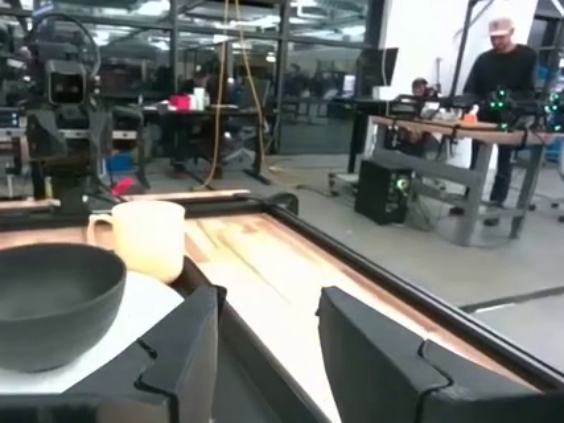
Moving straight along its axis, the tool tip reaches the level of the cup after fourteen inches.
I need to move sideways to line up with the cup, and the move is four inches left.
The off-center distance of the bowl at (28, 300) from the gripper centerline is eight inches left.
